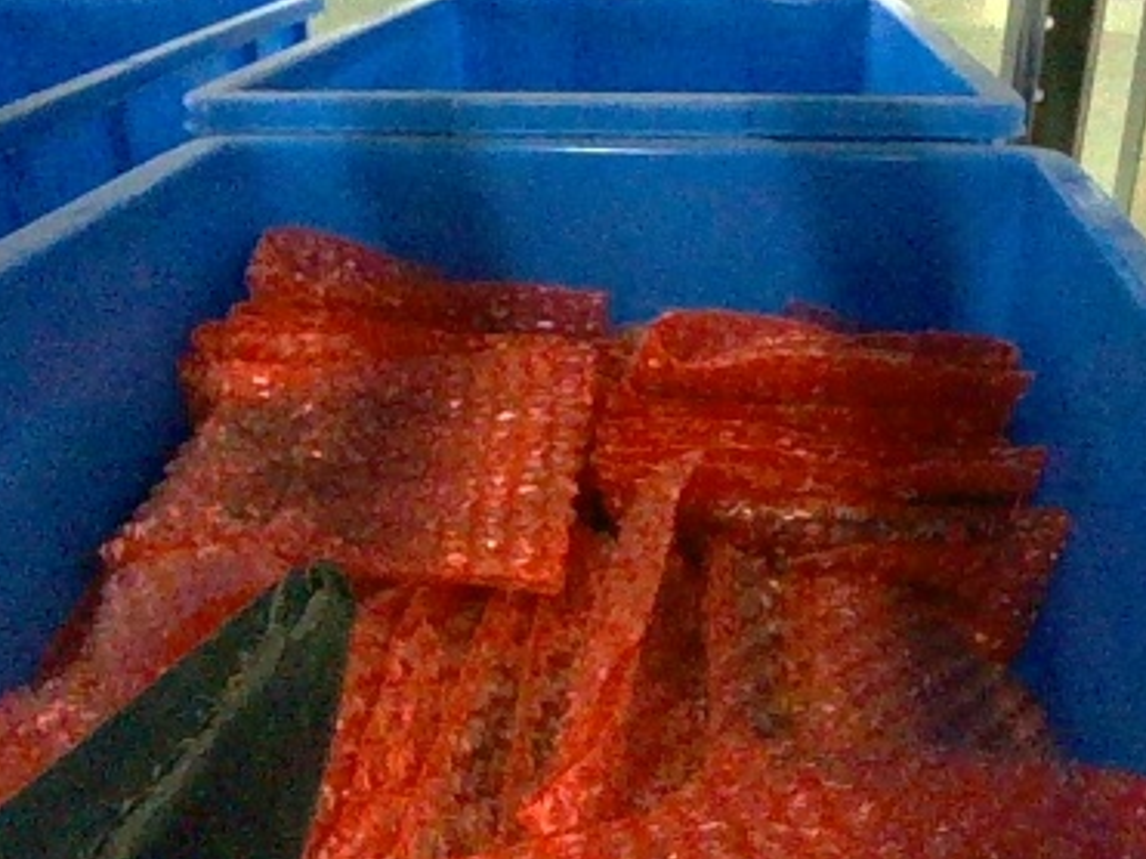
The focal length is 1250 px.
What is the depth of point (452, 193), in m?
0.498
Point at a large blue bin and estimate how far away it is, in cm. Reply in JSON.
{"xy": [637, 63], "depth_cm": 94.2}
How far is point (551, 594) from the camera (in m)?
0.356
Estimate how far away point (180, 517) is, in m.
0.368
